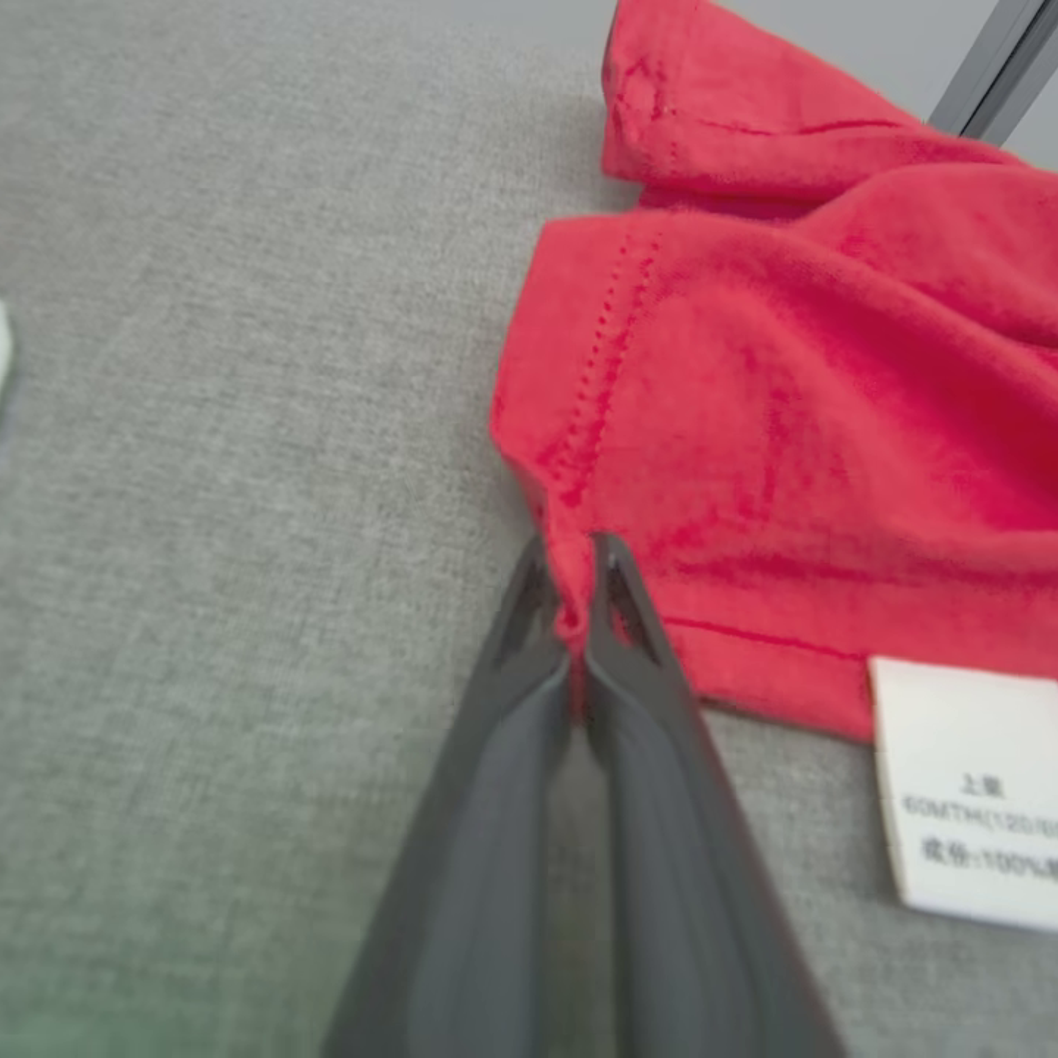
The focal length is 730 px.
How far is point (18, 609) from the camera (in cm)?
8.7
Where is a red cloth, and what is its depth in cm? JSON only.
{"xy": [847, 394], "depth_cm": 11.3}
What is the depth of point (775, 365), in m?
0.110
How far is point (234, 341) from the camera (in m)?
0.117
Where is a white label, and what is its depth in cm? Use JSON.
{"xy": [977, 758], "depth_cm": 9.2}
